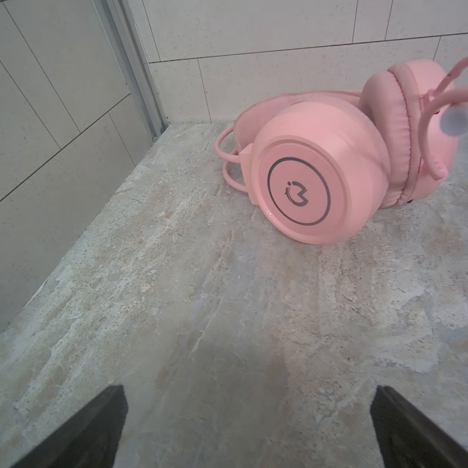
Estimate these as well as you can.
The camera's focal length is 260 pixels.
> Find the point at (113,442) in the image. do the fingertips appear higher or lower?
higher
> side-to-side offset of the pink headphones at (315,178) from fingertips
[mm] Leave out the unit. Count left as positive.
-46
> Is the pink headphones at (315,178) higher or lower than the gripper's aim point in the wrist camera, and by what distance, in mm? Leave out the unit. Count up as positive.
+49
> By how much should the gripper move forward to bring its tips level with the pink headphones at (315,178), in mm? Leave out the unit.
111
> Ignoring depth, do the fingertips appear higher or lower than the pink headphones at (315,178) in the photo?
lower
